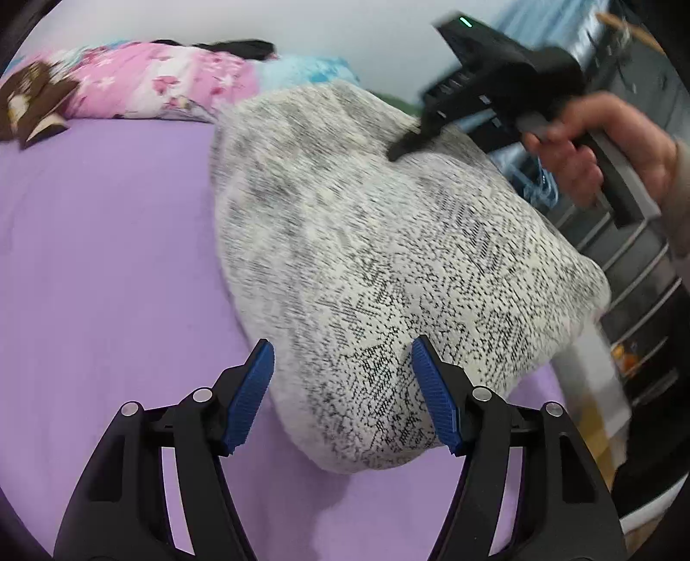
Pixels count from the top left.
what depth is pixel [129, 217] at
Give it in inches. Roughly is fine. 10
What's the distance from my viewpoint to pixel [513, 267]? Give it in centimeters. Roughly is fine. 11
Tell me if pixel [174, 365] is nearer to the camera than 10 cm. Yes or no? no
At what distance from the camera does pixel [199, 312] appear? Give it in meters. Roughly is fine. 0.22
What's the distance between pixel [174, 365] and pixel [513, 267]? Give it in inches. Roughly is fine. 9
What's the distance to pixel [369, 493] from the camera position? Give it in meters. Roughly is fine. 0.17
